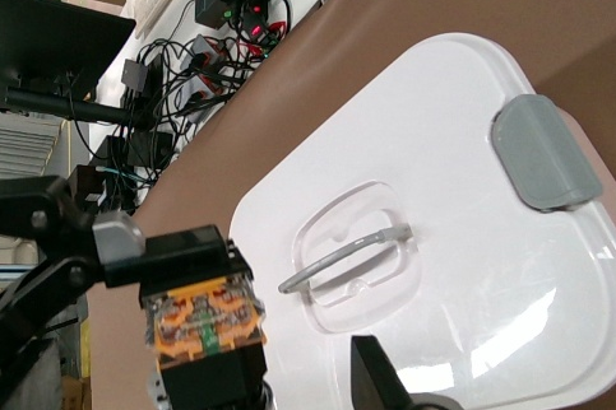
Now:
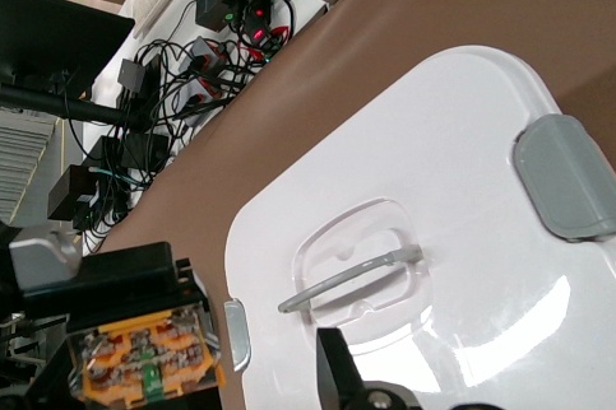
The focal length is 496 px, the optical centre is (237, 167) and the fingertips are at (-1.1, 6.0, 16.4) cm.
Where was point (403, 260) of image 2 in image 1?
[393, 238]
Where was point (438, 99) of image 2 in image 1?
[422, 85]
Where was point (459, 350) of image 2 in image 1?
[447, 319]
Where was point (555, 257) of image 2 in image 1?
[530, 228]
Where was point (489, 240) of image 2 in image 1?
[471, 214]
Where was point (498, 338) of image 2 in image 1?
[481, 305]
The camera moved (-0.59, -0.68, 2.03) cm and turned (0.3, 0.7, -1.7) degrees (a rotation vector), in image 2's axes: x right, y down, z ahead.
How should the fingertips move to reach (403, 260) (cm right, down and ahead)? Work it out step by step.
Match in image 1: (393, 238)
Lens distortion: small
With the camera's turn undone = (393, 238) rotated by (-0.3, -0.7, 1.7) degrees = (384, 245)
Disparity in x = 384 − 403 = -19 px
Pixels from centre = 384 − 237 = 147 px
Depth = (focal length × move right − pixels from centre × move ahead) ÷ disparity = (496 × (-0.59) − 147 × 2.03) ÷ (-19) = (-292.64 − 298.41) ÷ (-19) = -591.05 ÷ (-19) = 31.1 cm
Right of the camera = (x − centre x) × depth ÷ focal length = (403 − 237) × 31.1 ÷ 496 = 10.4 cm
Down from the camera = (y − centre y) × depth ÷ focal length = (260 − 167) × 31.1 ÷ 496 = 5.8 cm
From the fingertips = (right, down, depth) − fingertips = (10.4, 5.8, 31.1) − (-1.1, 6.0, 16.4) = (11.5, -0.2, 14.7) cm
Between the fingers? no
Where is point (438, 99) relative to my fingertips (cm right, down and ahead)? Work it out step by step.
Match in image 1: (422, 85)
Lens distortion: small
With the camera's turn undone = (422, 85) rotated by (-0.3, -0.7, 1.7) degrees = (417, 93)
Disparity in x = 417 − 438 = -21 px
Pixels from centre = 417 − 237 = 180 px
Depth = (focal length × move right − pixels from centre × move ahead) ÷ disparity = (496 × (-0.59) − 180 × 2.03) ÷ (-21) = (-292.64 − 365.4) ÷ (-21) = -658.04 ÷ (-21) = 31.3 cm
Right of the camera = (x − centre x) × depth ÷ focal length = (438 − 237) × 31.3 ÷ 496 = 12.7 cm
Down from the camera = (y − centre y) × depth ÷ focal length = (99 − 167) × 31.3 ÷ 496 = -4.3 cm
From the fingertips = (right, down, depth) − fingertips = (12.7, -4.3, 31.3) − (-1.1, 6.0, 16.4) = (13.8, -10.3, 14.9) cm
Between the fingers? no
